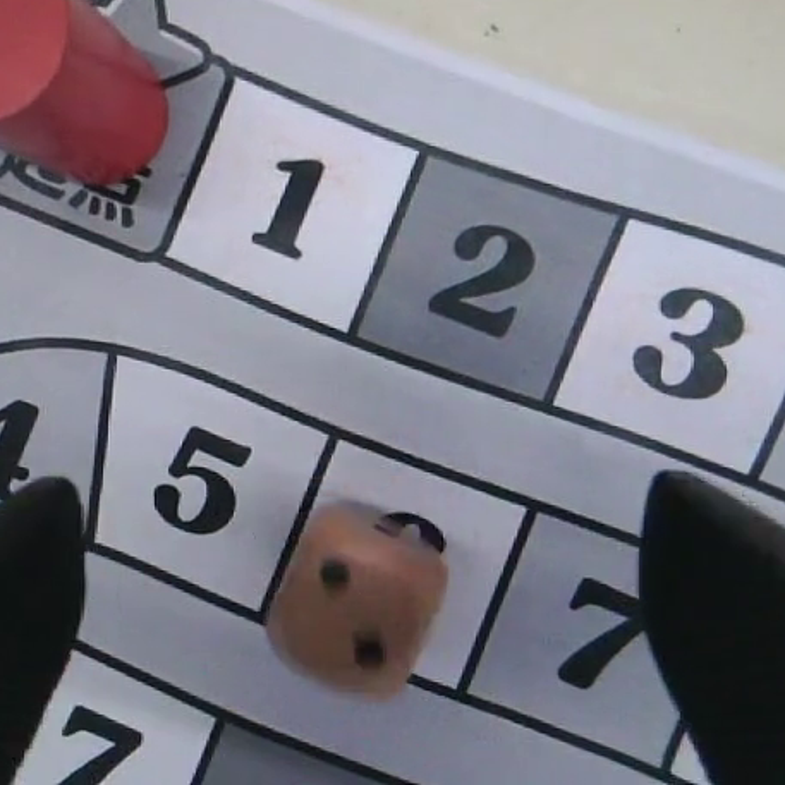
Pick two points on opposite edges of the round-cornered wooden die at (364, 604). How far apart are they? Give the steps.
Actual size ≈ 3.1 cm
Edges: (285, 570), (429, 633)
Apparent size = sqrt((429 - 285)^2 + (633 - 570)^2) = 157 px
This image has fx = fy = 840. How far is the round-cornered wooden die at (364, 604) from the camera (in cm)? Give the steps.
Depth = focal length * actual size / apparent size = 840 * 3.1 / 157 = 16.6 cm
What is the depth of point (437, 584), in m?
0.166
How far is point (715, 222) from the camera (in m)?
0.184
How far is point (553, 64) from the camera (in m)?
0.188
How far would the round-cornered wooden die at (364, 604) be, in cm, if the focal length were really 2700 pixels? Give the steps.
Depth = focal length * actual size / apparent size = 2700 * 3.1 / 157 = 53.3 cm
